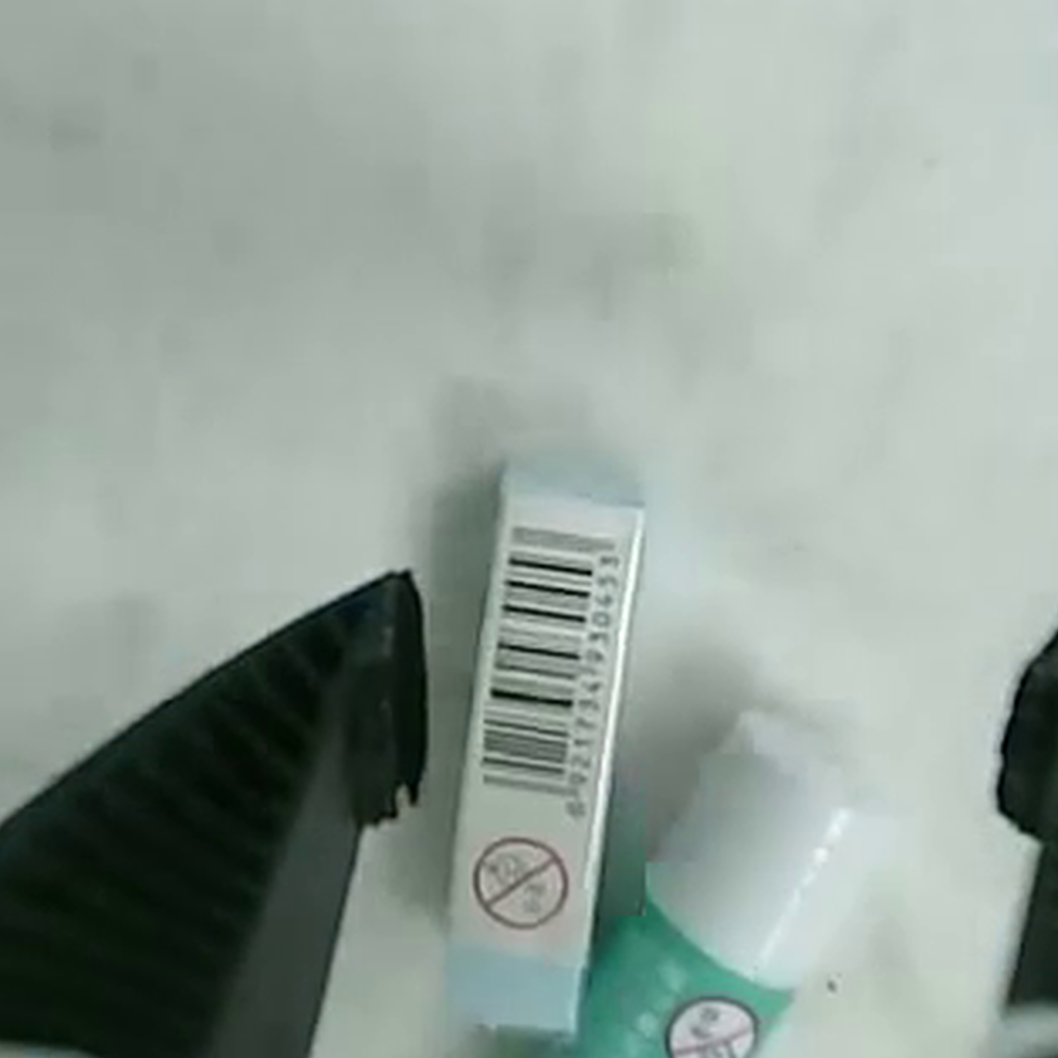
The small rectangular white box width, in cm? 1.6
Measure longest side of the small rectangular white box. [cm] 6.2
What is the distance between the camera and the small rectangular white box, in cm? 16.8
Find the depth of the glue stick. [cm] 16.6
